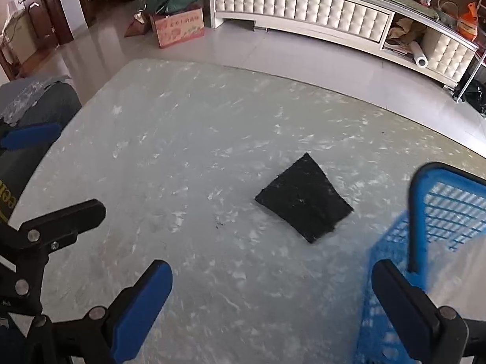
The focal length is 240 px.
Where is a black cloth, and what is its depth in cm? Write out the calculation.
Position in the image: (303, 196)
Endpoints: (279, 174), (330, 232)
Size in pixels = sqrt((330 - 279)^2 + (232 - 174)^2) = 77 px
Physical size: about 9.0 cm
Depth = focal length * physical size / size in pixels = 240 * 9.0 / 77 = 28.1 cm
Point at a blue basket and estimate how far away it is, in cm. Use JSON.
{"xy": [468, 207], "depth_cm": 18.3}
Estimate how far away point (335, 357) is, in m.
0.197
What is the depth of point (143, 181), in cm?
27.8
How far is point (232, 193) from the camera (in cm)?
27.8
